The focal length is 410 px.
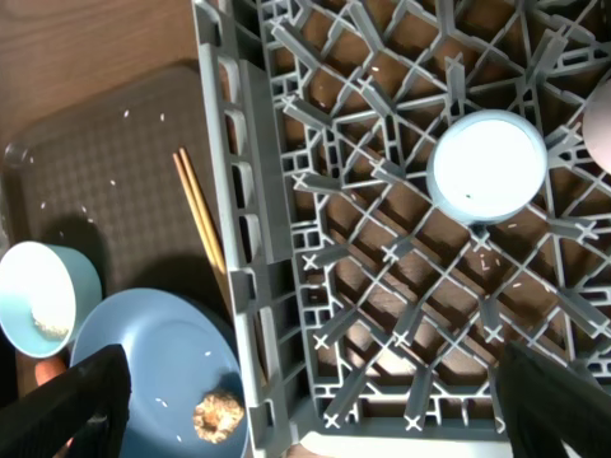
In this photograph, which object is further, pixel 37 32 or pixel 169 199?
pixel 37 32

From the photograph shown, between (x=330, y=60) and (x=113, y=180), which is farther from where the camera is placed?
(x=113, y=180)

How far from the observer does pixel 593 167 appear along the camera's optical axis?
0.274m

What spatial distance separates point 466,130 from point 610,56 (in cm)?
14.1

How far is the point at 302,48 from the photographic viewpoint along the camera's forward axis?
0.303 m

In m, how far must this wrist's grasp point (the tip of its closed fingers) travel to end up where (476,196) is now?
0.161

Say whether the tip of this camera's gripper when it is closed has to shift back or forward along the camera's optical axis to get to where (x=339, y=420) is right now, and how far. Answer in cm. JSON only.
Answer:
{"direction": "forward", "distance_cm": 18.3}

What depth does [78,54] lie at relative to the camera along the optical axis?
45.8 centimetres

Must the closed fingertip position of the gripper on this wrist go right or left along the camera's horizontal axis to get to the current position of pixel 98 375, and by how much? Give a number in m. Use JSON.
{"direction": "left", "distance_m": 0.045}

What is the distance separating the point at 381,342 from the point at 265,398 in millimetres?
99

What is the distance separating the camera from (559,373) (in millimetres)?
77

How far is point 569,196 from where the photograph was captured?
0.939 feet

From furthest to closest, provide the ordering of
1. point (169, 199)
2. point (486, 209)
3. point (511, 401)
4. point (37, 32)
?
point (37, 32) → point (169, 199) → point (486, 209) → point (511, 401)

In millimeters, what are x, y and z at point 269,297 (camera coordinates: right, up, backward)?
(-27, -52, -317)

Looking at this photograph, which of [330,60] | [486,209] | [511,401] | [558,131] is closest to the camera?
[511,401]

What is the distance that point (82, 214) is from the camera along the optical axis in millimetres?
463

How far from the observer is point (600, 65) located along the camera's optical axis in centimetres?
27.0

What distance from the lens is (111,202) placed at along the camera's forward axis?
0.447 m

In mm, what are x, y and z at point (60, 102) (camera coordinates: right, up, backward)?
(-277, 143, -471)

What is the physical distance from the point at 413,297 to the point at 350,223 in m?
0.080

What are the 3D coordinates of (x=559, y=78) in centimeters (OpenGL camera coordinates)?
(17.9, 10.6, -28.3)

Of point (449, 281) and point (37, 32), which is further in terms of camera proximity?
point (37, 32)

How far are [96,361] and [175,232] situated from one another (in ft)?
1.125

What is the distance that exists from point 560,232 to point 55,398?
0.983 ft

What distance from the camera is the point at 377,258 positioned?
0.344 metres

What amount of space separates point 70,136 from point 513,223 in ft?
1.505

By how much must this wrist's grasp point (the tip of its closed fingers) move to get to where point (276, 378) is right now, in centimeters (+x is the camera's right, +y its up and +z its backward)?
(-2.4, -8.0, -22.1)
